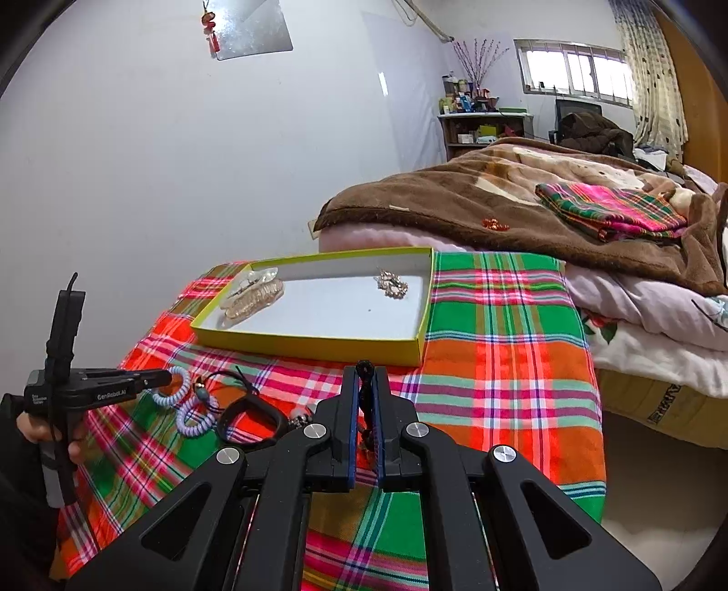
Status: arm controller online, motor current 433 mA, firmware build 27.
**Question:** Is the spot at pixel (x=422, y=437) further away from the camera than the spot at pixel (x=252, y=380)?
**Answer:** no

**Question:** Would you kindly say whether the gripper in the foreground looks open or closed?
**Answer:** Nearly closed, with a dark item between its jaws

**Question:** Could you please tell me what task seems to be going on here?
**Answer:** Sorting small accessories into a box

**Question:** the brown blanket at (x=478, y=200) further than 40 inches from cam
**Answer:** no

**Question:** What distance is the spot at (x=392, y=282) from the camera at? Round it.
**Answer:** 13 inches

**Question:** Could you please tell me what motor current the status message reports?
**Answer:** 433 mA

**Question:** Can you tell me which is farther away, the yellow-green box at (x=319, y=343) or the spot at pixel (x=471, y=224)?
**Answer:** the spot at pixel (x=471, y=224)

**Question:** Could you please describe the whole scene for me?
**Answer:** A black gripper reaches over a table with a colourful plaid cloth, where coiled bands and dark loops lie near a shallow white box with a yellow-green rim. On the left, a hand holds another black gripper device. Behind the table are a bed with a brown blanket, a shelf of small items and a bright window.

